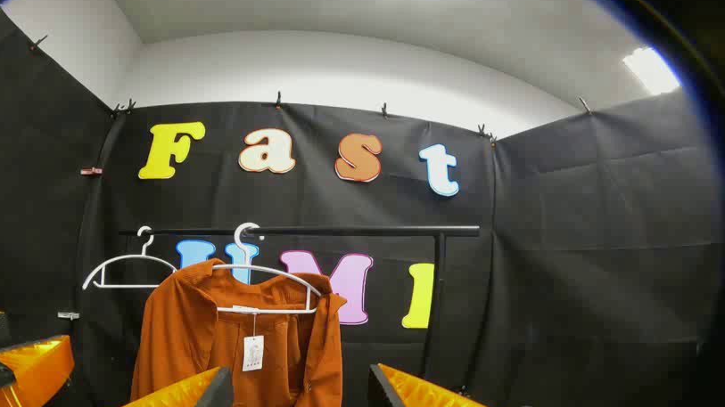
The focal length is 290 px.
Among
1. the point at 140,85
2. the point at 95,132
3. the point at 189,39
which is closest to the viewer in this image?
the point at 95,132

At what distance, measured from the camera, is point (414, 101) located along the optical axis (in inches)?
63.40

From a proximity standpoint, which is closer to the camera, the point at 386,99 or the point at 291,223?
the point at 291,223

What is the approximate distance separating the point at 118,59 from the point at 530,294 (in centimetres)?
269.9

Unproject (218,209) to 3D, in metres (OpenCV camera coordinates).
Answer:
(-0.555, 0.016, 1.012)

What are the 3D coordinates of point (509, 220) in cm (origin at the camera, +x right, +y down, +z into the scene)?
(70.8, 6.2, 123.0)

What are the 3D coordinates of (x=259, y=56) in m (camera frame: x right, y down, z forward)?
(-0.560, -1.064, 1.468)

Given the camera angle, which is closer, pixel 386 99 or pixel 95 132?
pixel 95 132

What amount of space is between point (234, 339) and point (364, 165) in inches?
38.19

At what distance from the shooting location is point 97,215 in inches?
32.30

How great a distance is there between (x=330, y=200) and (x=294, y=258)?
12.09 inches

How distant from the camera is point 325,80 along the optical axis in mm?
1514

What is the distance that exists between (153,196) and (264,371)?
92.3 centimetres

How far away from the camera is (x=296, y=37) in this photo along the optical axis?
1.67 m

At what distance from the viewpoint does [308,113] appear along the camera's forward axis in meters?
1.29

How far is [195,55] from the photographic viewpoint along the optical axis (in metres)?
1.35

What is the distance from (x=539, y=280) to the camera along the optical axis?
992 millimetres

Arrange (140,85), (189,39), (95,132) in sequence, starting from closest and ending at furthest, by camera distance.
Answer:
(95,132) < (140,85) < (189,39)

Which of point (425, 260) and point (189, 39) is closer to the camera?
point (425, 260)

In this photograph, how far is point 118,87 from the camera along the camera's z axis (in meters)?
1.08

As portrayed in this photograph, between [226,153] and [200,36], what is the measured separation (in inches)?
51.86

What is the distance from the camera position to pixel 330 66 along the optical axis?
1.58m

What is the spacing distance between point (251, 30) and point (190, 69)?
66.8 cm
